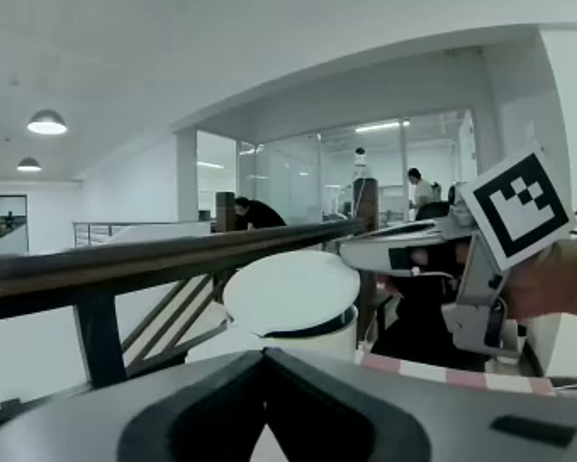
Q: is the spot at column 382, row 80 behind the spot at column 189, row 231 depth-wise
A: Yes
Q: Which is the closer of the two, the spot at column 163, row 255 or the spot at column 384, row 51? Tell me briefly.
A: The spot at column 163, row 255.
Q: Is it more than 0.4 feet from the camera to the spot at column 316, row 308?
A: Yes
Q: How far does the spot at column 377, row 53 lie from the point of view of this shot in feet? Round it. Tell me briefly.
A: 5 feet from the camera.
